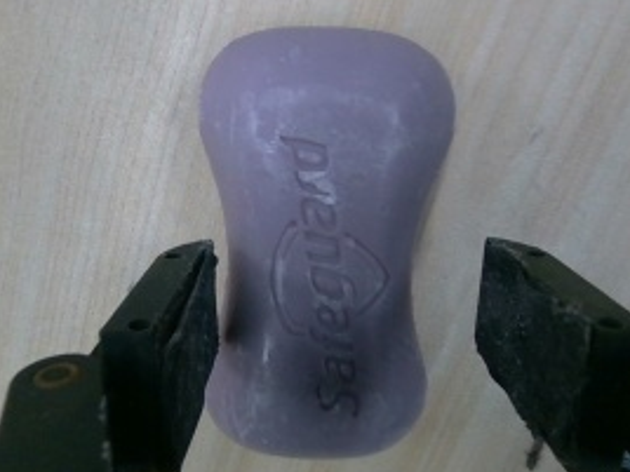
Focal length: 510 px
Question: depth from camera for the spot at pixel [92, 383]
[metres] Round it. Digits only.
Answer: 0.06

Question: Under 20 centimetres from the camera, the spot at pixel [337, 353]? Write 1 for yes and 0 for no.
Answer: 1

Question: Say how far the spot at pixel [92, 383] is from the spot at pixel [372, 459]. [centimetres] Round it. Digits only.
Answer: 10

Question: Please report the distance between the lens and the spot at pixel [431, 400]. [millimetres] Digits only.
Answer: 139

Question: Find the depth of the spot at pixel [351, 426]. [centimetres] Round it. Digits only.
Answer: 11

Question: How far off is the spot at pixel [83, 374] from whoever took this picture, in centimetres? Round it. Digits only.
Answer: 6

